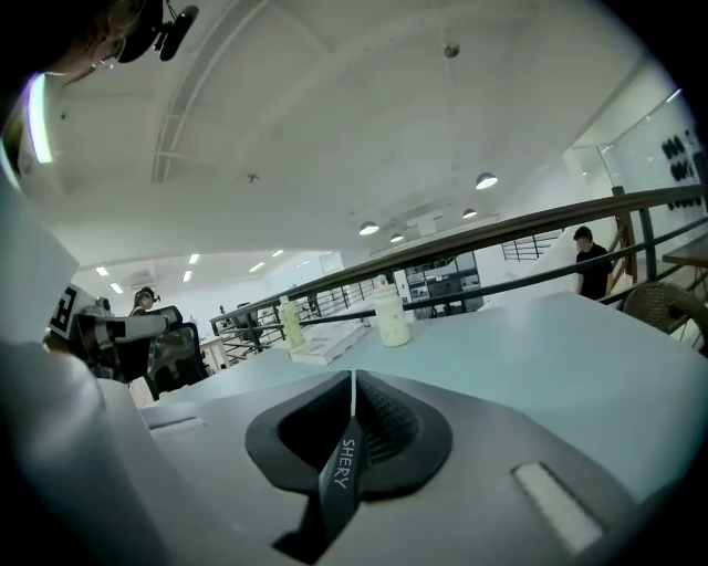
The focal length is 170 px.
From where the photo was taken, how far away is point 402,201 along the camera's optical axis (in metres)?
5.330

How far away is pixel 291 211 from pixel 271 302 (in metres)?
3.478

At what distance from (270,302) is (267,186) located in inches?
125.27

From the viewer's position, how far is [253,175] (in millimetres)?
2118

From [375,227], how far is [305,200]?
1.977 metres

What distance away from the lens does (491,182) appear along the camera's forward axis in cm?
273.1

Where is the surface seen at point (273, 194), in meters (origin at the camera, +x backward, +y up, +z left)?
(-3.325, 2.134, 1.780)

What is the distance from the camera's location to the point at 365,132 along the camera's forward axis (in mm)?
2461

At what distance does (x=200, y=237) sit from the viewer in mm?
2511

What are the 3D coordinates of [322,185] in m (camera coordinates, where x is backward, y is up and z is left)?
(-3.678, 2.497, 0.722)

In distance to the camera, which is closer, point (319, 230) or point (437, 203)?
point (319, 230)

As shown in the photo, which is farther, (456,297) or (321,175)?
(321,175)

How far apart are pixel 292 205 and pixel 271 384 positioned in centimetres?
433.8

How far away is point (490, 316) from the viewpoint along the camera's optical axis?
0.419 meters

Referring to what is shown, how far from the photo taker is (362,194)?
14.602 feet

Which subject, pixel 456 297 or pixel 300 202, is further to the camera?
pixel 300 202

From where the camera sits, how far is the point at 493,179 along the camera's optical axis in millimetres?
2595

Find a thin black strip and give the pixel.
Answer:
(342, 464)
